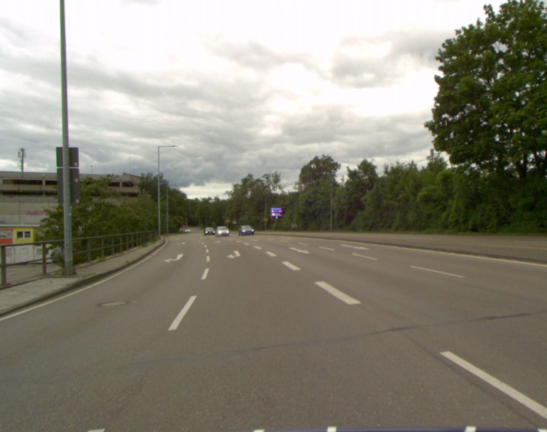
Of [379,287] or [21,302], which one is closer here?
[379,287]

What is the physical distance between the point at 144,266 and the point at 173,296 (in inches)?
346

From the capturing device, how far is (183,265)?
59.1 ft

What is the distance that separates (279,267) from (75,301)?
6.98 meters

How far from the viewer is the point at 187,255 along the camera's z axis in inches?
943

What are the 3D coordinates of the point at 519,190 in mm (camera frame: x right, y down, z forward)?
(17202, -1770, 26376)

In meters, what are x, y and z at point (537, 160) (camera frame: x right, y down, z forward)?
(17.77, -3.73, 25.26)

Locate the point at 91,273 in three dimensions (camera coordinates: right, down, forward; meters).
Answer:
(-6.09, 2.00, 15.24)

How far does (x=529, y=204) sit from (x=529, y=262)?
1701 centimetres

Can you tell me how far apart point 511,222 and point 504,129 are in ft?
48.4

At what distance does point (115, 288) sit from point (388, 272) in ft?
26.3

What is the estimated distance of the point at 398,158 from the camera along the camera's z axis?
44.1 m

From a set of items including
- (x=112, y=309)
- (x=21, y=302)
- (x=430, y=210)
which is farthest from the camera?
(x=430, y=210)

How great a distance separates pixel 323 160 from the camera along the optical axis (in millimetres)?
73103

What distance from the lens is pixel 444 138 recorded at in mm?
28374

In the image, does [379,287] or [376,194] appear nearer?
[379,287]

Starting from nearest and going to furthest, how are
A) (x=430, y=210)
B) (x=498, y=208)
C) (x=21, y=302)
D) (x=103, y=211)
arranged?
(x=21, y=302) < (x=498, y=208) < (x=103, y=211) < (x=430, y=210)

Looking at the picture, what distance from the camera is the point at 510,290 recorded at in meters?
8.20

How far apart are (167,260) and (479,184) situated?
23889mm

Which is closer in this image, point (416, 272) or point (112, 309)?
point (112, 309)

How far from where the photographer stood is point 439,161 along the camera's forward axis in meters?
43.6

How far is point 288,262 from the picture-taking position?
16.8 metres

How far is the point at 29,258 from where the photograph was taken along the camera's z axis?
69.8m
